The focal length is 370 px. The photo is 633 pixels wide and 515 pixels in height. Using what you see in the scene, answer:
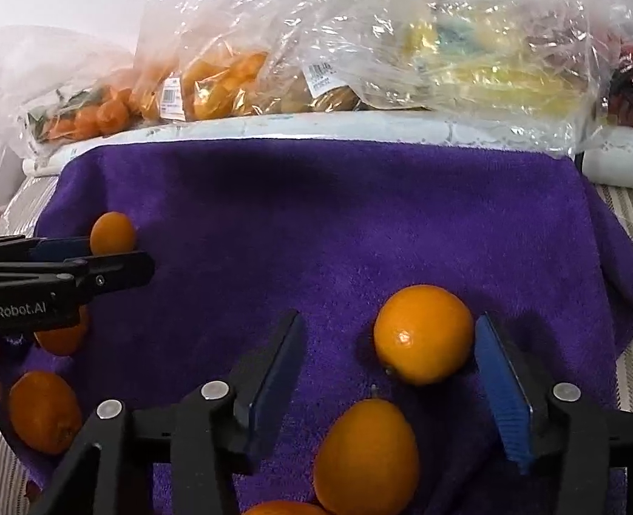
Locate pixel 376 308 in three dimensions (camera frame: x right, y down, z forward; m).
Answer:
(0.024, 0.021, 0.152)

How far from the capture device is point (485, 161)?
0.14 metres

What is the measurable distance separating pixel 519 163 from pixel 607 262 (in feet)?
0.19

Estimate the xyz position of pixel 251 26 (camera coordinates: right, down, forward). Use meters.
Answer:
(-0.062, -0.184, 0.261)

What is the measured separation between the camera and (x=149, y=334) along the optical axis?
18.1 cm

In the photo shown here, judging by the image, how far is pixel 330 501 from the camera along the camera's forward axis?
92mm

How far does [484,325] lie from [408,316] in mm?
27

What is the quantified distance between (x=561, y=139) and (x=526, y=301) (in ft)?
0.24

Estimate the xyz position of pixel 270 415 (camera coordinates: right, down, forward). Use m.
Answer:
(-0.012, 0.038, 0.084)

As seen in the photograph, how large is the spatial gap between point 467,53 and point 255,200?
14.1 centimetres

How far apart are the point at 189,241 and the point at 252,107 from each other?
10.7cm

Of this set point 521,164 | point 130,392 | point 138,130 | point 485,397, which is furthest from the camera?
point 138,130

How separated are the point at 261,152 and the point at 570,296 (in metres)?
0.16

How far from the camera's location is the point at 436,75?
0.17m

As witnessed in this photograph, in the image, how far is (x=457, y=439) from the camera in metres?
0.11

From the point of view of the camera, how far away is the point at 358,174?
174mm

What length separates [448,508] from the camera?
95mm

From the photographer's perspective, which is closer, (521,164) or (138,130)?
(521,164)

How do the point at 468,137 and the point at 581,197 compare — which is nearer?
the point at 581,197

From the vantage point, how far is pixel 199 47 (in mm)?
287

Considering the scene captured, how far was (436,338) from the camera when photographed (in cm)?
11.2

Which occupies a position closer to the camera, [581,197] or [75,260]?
[581,197]

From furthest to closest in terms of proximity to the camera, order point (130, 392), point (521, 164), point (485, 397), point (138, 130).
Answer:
point (138, 130) → point (130, 392) → point (521, 164) → point (485, 397)
